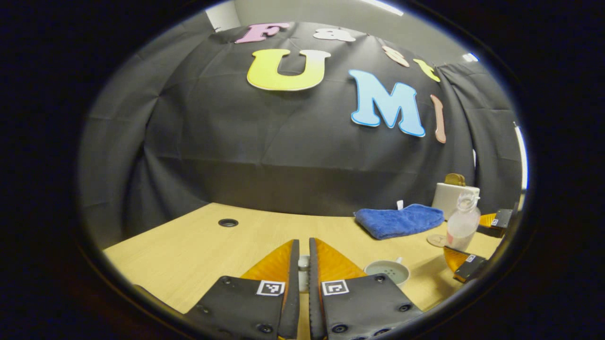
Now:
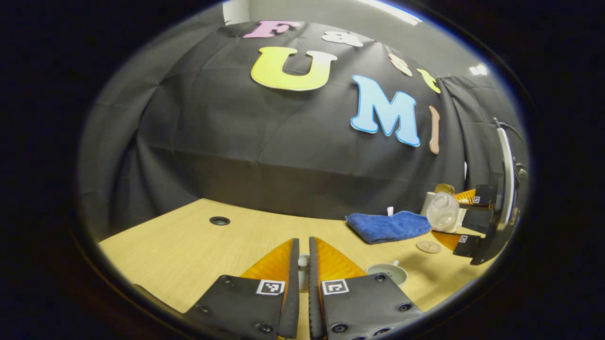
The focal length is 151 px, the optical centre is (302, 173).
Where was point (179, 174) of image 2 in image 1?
[188, 180]
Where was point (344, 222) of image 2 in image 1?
[352, 218]
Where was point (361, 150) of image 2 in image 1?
[365, 145]
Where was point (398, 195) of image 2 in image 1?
[407, 187]
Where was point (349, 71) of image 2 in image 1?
[344, 66]
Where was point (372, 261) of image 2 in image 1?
[378, 258]
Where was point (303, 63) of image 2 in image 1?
[297, 62]
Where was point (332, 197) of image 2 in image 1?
[339, 194]
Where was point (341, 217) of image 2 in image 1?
[349, 213]
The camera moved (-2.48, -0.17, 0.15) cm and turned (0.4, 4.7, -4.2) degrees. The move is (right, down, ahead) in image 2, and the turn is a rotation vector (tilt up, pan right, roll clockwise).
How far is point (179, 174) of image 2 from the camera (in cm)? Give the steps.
Same point in image 1: (188, 180)
Lens distortion: too large to triangulate
Depth by eye ≈ 44.2 cm
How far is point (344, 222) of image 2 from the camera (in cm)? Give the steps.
Same point in image 1: (352, 218)
Lens distortion: too large to triangulate
Depth by eye ≈ 52.4 cm
